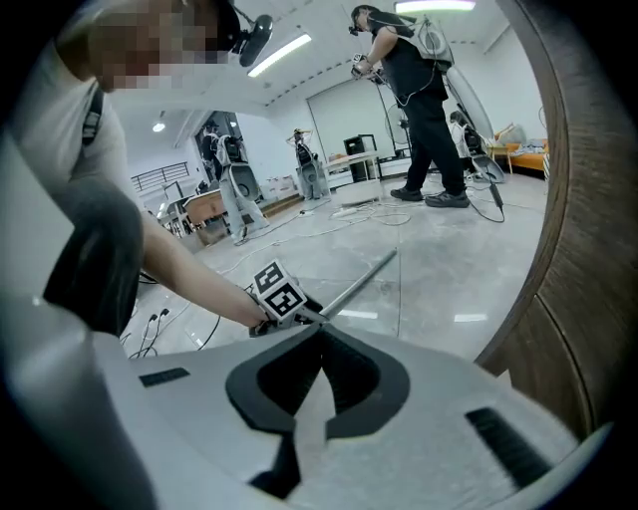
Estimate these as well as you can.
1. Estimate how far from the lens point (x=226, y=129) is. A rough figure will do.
I'd estimate 4.5 m.
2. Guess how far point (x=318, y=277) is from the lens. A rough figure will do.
0.6 m from the camera.
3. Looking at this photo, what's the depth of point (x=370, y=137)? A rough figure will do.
About 2.8 m.
